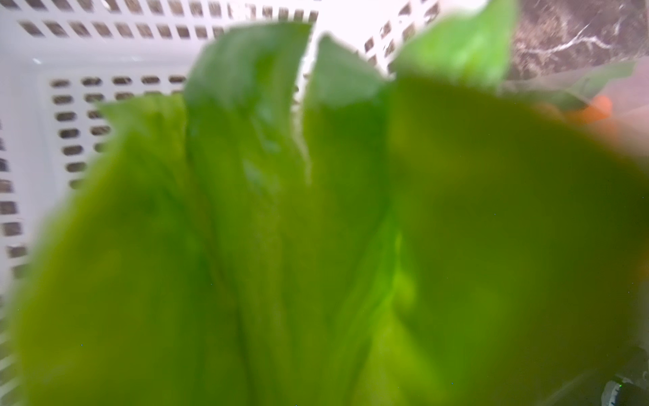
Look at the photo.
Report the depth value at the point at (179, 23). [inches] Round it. 5 in
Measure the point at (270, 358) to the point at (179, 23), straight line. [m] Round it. 0.17 m
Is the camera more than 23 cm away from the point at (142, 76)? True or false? false
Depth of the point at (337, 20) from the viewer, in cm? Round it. 15 cm
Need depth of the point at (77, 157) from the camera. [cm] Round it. 14 cm
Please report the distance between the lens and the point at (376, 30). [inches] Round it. 6 in
